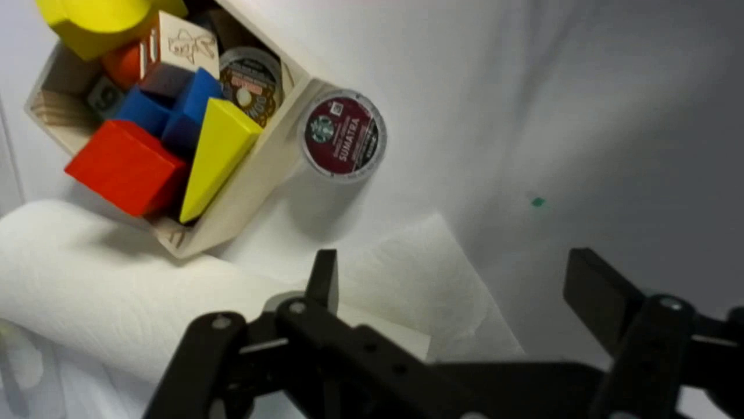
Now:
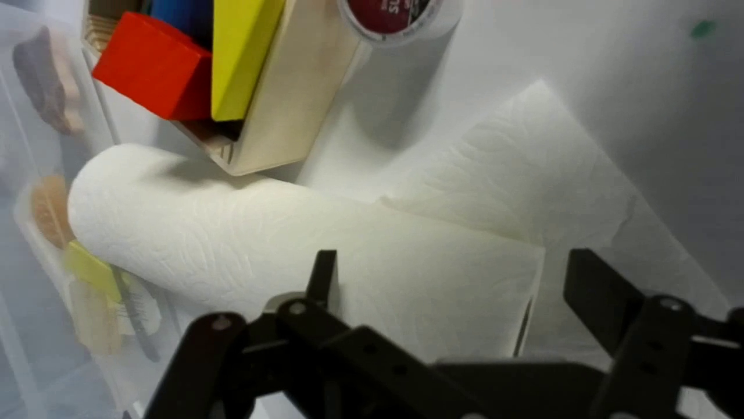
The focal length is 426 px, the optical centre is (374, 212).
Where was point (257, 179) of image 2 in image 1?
[197, 257]
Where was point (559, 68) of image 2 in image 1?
[451, 208]
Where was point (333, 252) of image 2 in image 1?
on the gripper
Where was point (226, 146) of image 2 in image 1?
[178, 233]
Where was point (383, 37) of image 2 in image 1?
[332, 174]
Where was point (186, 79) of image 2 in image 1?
[160, 185]
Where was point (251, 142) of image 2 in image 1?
[203, 232]
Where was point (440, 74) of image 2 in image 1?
[365, 193]
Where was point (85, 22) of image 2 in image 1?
[34, 95]
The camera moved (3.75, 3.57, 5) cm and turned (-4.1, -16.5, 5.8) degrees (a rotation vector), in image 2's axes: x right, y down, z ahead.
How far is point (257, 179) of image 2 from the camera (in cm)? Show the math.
Same point in image 1: (197, 257)
Lens distortion: small
With the camera's turn undone = (197, 257) rotated by (4.1, 16.5, -5.8) degrees = (333, 234)
Disparity in x = 333 − 257 = 76 px
Pixels from centre = 333 − 374 = -41 px
Depth = (focal length × move right − pixels from centre × move ahead) ÷ disparity = (426 × 3.75 − (-41) × 5) ÷ 76 = (1597.5 − (-205)) ÷ 76 = 1802.5 ÷ 76 = 23.7 cm
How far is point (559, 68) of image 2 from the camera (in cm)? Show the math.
Same point in image 1: (451, 208)
Lens distortion: small
With the camera's turn undone = (451, 208) rotated by (4.1, 16.5, -5.8) degrees = (587, 160)
Disparity in y = 160 − 68 = 92 px
Pixels from centre = 160 − 212 = -52 px
Depth = (focal length × move down − pixels from centre × move ahead) ÷ disparity = (426 × 3.57 − (-52) × 5) ÷ 92 = (1520.82 − (-260)) ÷ 92 = 1780.82 ÷ 92 = 19.4 cm
